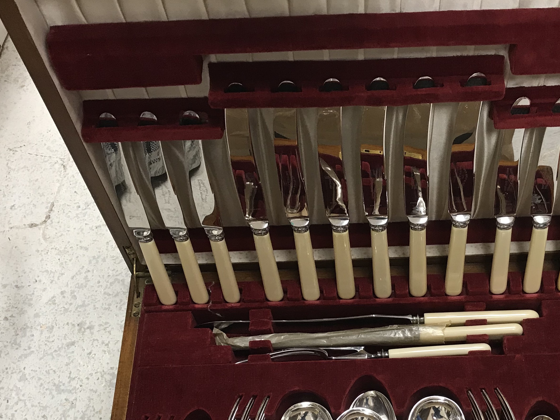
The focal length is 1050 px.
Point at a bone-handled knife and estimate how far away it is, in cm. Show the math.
Location: (507, 200)
Opposite edges: (496, 294), (520, 97)
Span in the image = √((520 - 496)² + (294 - 97)²) = 198 px
Real span ≈ 17.7 cm
Depth = focal length · real span / span in the image = 1050 · 17.7 / 198 = 93.9 cm
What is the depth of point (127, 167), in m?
0.923
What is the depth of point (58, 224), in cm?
120.0
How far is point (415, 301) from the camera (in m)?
1.008
